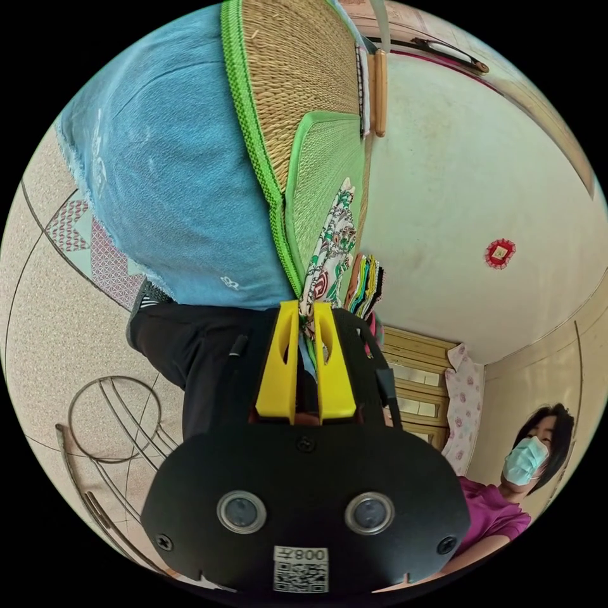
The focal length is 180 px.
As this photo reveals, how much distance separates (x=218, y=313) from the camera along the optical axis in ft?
0.89

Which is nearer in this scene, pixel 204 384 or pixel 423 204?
pixel 204 384

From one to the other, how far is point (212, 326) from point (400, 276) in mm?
1943

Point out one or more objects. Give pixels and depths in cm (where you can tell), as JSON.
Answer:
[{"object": "floral shirt", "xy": [332, 244]}, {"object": "blue cloth", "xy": [170, 184], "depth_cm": 9.6}, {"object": "green mat", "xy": [316, 171], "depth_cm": 20.9}]

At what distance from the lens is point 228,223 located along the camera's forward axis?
0.467ft

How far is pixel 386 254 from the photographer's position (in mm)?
1606

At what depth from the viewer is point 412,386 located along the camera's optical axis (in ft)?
7.01

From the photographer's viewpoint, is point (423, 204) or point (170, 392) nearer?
point (170, 392)

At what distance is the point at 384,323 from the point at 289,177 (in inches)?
111.85

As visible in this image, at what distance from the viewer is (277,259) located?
19.9cm

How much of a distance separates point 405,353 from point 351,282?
164.6cm

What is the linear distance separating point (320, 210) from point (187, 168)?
0.22 meters

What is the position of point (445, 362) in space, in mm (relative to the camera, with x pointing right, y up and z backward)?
(2103, -832, -2142)

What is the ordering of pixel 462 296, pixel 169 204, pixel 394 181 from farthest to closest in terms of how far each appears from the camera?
pixel 462 296 → pixel 394 181 → pixel 169 204

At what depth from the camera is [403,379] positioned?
2213 millimetres

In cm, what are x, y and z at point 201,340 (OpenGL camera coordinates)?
(-15.8, -4.8, -23.3)

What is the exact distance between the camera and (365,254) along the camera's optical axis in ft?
5.58

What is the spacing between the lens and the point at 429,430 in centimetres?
174.2
